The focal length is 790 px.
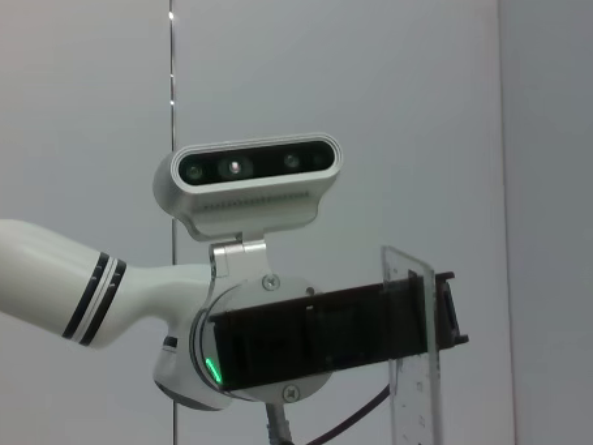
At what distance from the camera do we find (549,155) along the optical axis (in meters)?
0.893

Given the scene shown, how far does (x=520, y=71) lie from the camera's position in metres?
0.950

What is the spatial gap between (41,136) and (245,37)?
9.95 inches

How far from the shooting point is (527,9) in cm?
93.8

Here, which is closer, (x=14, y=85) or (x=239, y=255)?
(x=239, y=255)

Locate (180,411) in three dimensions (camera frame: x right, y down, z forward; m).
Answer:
(-0.126, 0.205, 0.858)

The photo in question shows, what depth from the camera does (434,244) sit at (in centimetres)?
94.9

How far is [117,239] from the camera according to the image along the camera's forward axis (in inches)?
33.17

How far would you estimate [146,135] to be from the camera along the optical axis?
0.857 meters

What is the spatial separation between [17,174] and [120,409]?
0.886 feet

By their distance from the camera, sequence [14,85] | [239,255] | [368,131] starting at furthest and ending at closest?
1. [368,131]
2. [14,85]
3. [239,255]

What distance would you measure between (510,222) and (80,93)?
52.6 cm

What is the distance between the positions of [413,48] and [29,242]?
628mm

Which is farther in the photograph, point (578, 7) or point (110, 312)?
point (578, 7)

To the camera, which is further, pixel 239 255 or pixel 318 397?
pixel 318 397

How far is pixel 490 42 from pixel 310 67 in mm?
240

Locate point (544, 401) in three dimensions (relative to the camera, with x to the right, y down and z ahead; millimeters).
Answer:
(279, 201, 905)

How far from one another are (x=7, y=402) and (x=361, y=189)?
0.449 metres

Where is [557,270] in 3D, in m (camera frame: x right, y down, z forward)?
(0.287, 0.053, 0.880)

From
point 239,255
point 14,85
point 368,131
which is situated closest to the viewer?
point 239,255

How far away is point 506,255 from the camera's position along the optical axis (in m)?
0.975

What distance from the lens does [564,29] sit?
86.7 cm

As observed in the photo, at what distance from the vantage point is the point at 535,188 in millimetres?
919
